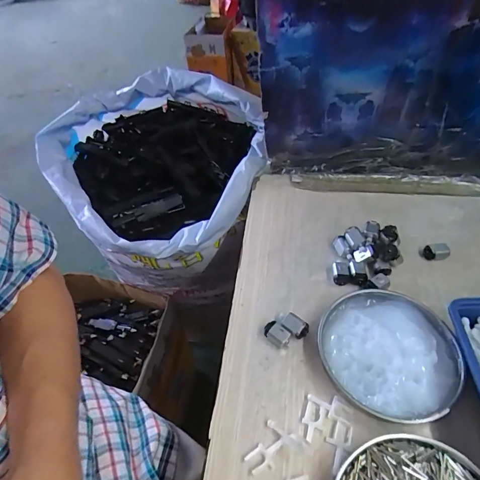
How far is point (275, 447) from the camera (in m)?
0.291
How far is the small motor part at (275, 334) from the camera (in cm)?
37.0
